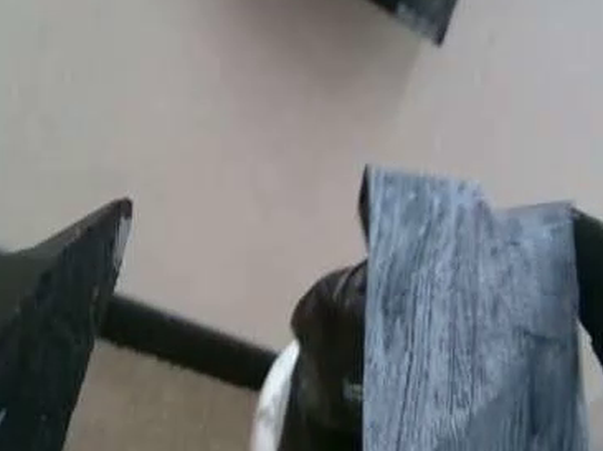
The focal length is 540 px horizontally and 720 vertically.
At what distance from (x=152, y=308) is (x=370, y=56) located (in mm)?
342

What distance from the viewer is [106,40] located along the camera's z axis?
0.523 m

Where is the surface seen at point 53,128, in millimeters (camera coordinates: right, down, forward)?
(-252, -75, 545)

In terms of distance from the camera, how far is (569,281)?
0.114 m

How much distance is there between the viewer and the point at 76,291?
4.00 inches

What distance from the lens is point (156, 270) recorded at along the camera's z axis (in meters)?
0.637

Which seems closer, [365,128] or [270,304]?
[365,128]

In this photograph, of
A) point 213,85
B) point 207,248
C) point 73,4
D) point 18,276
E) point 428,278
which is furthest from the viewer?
point 207,248

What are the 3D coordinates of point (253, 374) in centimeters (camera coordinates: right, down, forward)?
(-6.3, 15.0, 72.4)

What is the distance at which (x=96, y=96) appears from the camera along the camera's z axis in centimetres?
54.2

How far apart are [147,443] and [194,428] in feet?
0.213

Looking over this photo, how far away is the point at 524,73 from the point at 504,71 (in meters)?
0.027

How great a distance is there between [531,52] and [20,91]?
55.7 cm

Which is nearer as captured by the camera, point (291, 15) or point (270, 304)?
point (291, 15)

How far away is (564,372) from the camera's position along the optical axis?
0.361 ft

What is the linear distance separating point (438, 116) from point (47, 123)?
43.2cm

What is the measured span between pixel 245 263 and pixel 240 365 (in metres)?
0.119

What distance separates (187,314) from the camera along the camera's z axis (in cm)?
67.0

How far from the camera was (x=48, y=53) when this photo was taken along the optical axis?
0.516m

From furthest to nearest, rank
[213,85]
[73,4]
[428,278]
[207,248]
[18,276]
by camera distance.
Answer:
[207,248], [213,85], [73,4], [428,278], [18,276]

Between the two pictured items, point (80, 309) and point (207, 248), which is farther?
point (207, 248)

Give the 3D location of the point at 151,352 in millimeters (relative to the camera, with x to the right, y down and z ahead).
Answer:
(-186, 119, 670)

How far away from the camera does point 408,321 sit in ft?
0.358
